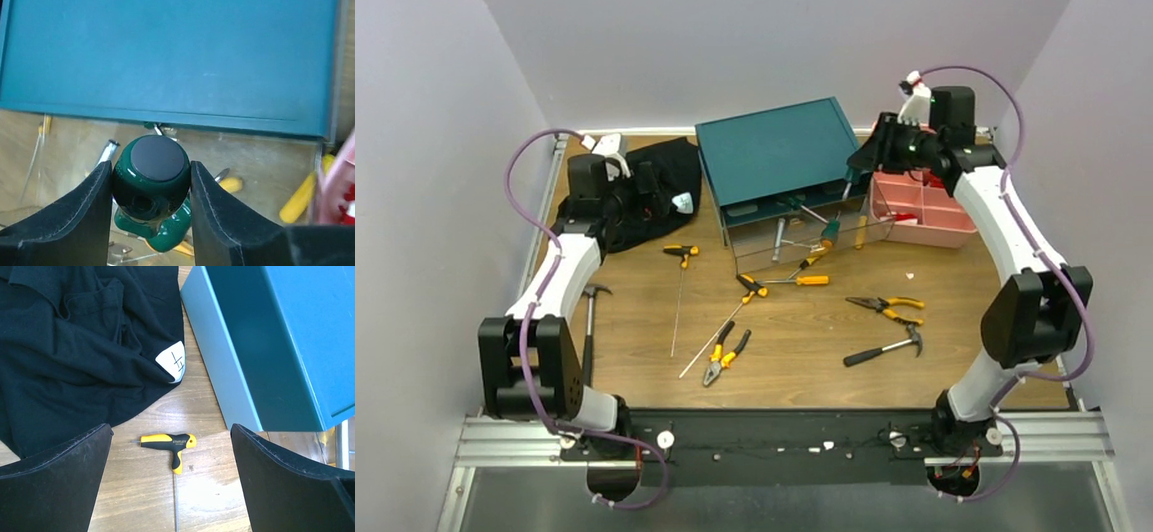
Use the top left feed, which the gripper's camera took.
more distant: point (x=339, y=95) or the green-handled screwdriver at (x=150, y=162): Point (x=339, y=95)
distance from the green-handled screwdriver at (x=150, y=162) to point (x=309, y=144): 10.0 inches
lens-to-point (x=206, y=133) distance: 15.5 inches
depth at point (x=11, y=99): 12.5 inches
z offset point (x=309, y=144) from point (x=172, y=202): 8.1 inches
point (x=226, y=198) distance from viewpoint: 3.9 inches
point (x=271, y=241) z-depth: 1.7 inches
